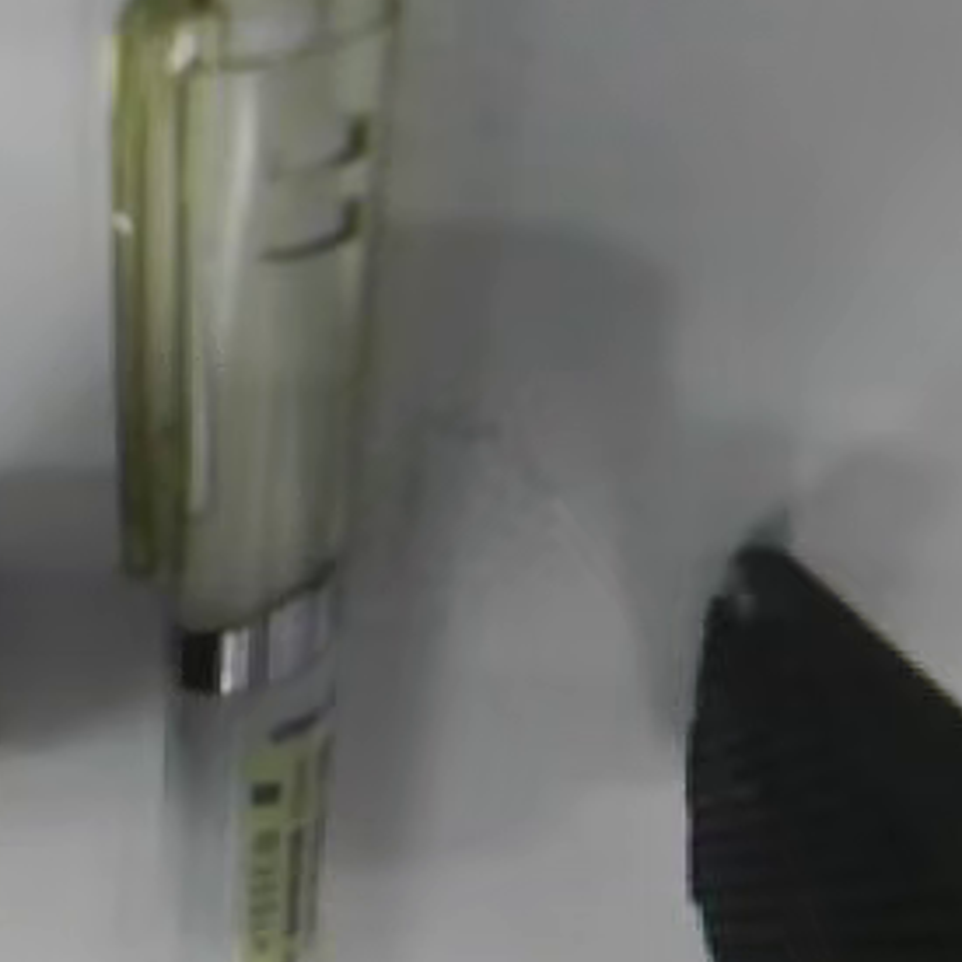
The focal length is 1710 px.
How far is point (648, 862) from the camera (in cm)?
13.1
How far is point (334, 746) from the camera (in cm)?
12.6
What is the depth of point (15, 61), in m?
0.10
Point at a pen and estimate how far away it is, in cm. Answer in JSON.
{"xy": [260, 26], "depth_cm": 8.8}
